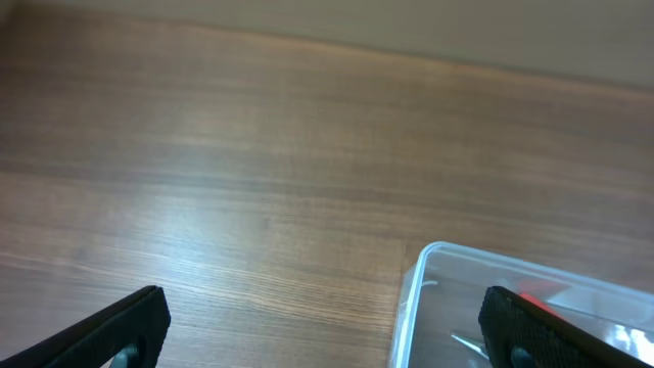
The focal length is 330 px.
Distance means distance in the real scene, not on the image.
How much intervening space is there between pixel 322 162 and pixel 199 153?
0.158 meters

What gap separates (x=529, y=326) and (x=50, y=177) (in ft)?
1.704

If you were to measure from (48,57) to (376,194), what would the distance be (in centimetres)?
51.5

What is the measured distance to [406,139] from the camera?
0.441 metres

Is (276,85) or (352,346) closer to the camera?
(352,346)

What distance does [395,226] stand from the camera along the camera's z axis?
1.301ft

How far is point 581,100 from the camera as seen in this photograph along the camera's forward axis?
47.1cm

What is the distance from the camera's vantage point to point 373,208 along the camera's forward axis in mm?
404

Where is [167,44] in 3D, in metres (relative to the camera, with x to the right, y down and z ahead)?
(-0.241, -0.212, 0.495)

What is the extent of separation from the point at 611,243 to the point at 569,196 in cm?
6.9

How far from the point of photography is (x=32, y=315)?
35.2 cm

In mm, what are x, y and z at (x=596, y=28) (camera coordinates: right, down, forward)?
(340, -199, 414)

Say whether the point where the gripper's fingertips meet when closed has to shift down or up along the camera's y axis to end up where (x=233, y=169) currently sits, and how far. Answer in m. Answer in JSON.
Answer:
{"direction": "up", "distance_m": 0.054}

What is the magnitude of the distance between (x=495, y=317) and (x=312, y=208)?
32.0cm

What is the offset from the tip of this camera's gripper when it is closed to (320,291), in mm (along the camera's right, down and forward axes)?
(-7, 84, 272)

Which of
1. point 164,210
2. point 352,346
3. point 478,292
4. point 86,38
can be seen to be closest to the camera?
point 352,346

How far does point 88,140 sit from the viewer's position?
43.2 cm

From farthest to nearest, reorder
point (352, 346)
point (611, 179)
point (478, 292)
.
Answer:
1. point (611, 179)
2. point (478, 292)
3. point (352, 346)

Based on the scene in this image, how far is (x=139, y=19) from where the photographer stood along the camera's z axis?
1.679 ft

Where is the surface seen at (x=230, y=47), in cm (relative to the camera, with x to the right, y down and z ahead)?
(-14.5, -20.6, 49.4)

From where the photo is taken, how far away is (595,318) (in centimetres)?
36.3

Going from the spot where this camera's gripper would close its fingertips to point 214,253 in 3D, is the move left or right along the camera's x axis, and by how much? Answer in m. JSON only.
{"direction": "left", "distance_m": 0.129}

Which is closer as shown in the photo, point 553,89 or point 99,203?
point 99,203

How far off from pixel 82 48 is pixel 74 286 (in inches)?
13.81

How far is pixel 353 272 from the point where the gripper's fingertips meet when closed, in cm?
28.9

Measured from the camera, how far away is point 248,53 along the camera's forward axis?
490mm
